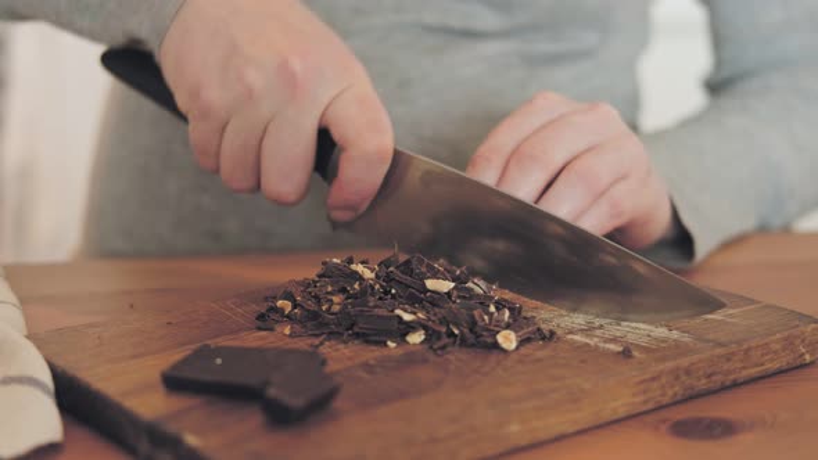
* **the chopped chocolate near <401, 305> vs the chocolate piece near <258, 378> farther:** chopped chocolate
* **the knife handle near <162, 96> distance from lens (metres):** 0.71
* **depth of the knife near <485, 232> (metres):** 0.66
